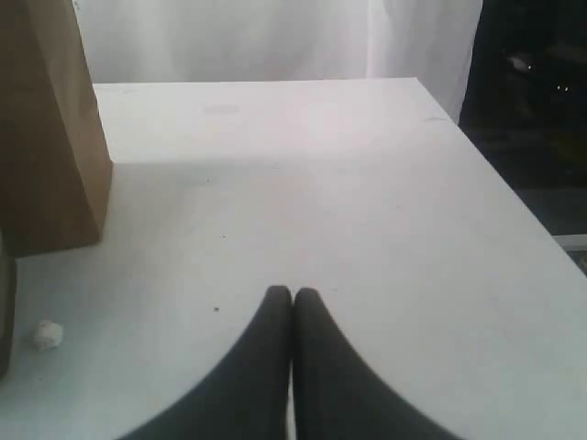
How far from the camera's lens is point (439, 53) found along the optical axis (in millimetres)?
795

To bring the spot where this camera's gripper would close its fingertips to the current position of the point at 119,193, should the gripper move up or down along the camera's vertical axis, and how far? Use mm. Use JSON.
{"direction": "up", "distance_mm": 39}

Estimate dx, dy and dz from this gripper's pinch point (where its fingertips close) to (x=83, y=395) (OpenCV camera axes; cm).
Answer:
(-12.8, 8.8, 16.2)

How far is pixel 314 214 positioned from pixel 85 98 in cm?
23.3

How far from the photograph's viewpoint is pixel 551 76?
76.84 inches

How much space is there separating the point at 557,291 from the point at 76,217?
0.387 meters

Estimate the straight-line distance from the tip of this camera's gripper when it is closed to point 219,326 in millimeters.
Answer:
219

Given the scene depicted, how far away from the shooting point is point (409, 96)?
669 millimetres

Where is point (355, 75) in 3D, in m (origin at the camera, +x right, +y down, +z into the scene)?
(0.113, -0.224, 0.807)

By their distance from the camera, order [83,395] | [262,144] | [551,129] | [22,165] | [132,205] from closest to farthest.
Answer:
[83,395] < [22,165] < [132,205] < [262,144] < [551,129]

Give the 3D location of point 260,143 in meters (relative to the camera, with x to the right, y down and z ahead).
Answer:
(-0.039, -0.071, 0.551)

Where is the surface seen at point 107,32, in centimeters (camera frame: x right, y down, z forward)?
(-29.8, -27.3, 73.8)

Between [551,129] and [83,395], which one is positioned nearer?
[83,395]

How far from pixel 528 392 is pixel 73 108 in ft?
1.244

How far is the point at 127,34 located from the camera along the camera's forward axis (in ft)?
2.432

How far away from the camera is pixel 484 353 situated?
0.307 meters

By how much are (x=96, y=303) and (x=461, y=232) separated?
0.313 m

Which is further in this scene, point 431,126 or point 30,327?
point 431,126

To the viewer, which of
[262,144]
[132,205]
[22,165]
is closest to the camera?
[22,165]

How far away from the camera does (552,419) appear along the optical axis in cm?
26.9

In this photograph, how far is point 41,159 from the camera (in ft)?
1.100

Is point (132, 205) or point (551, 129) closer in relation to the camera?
point (132, 205)

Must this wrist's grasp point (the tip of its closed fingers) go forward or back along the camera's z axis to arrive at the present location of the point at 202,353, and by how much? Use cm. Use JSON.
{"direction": "forward", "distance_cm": 18.7}

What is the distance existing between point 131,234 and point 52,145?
4.30 inches

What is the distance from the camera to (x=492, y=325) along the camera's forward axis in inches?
12.84

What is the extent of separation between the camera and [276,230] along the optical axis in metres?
0.414
